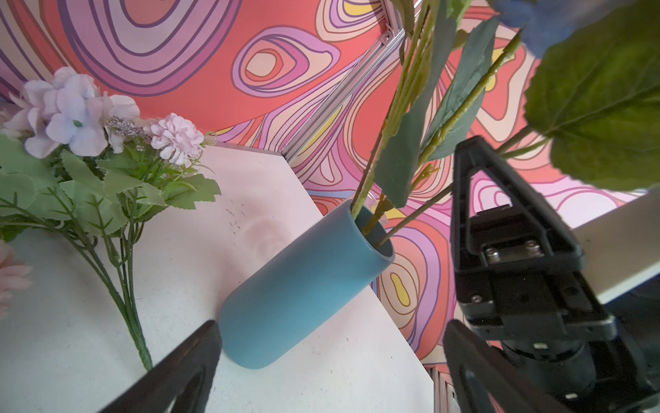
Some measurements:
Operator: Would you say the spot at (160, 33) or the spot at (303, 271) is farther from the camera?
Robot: The spot at (160, 33)
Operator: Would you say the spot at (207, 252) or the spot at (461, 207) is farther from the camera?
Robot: The spot at (207, 252)
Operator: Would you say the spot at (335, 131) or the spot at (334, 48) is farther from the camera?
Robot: The spot at (335, 131)
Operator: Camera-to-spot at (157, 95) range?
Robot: About 37.7 cm
